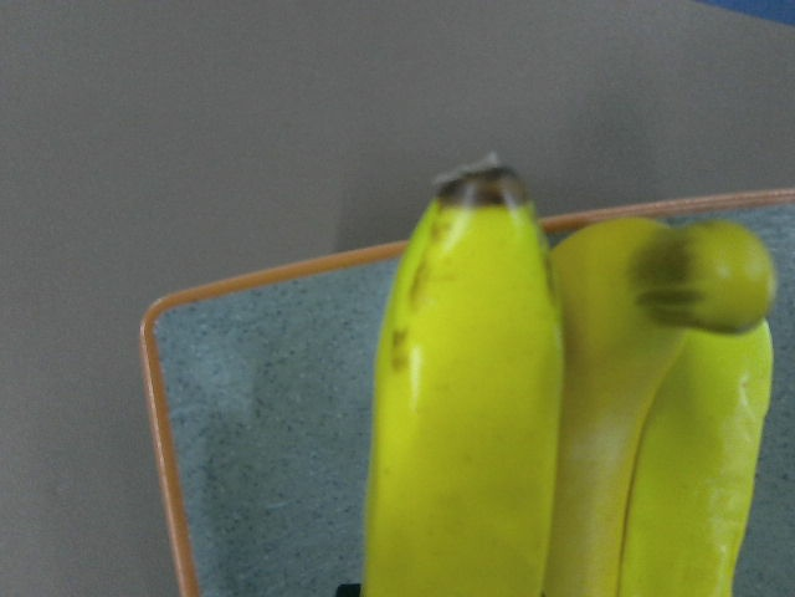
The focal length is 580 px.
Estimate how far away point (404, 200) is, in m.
0.209
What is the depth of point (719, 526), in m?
0.153
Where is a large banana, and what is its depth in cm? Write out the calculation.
Pixel: (470, 351)
Endpoints: (375, 378), (559, 390)
Apparent size = sqrt((559 - 375)**2 + (390 - 378)**2) = 184 px
Physical size ~ 3.8 cm
Depth = focal length * physical size / apparent size = 580 * 3.8 / 184 = 12.0 cm
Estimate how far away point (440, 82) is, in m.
0.208
